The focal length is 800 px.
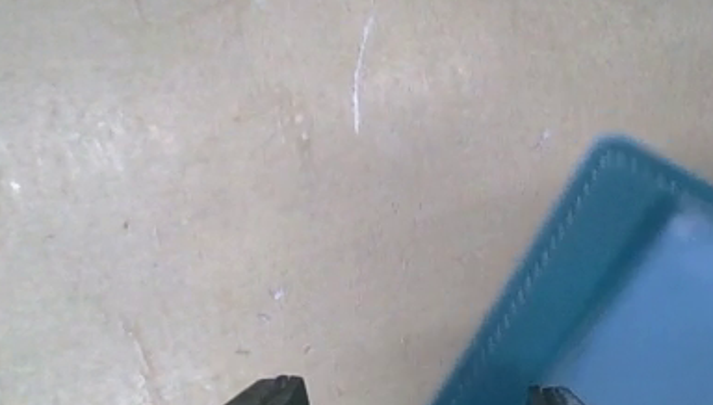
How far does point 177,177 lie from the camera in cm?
24.1

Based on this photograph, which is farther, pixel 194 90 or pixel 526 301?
pixel 194 90

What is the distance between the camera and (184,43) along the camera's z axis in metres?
0.25

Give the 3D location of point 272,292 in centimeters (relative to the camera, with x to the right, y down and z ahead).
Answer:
(-2.4, 2.6, 23.5)

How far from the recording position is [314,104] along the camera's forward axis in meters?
0.24

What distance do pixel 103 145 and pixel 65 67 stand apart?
2.6 centimetres

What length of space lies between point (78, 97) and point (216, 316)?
0.07 m

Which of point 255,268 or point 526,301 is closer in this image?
point 526,301

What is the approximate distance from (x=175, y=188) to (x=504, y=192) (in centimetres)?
9.6

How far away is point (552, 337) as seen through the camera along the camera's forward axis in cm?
15.3

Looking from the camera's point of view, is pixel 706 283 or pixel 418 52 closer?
pixel 706 283

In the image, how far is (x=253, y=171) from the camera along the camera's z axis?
241mm

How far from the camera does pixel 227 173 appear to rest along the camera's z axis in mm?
241

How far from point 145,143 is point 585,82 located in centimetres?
13.3

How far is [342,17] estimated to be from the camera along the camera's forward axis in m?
0.25

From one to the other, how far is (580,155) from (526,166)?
0.02m

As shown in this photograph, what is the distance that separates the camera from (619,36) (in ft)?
0.81

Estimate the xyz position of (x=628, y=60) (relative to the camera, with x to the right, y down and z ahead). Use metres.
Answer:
(0.085, -0.045, 0.246)

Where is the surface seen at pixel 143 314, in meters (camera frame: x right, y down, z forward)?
(-0.059, 0.032, 0.234)

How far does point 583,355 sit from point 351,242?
0.10 m

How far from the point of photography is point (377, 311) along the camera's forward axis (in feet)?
0.77
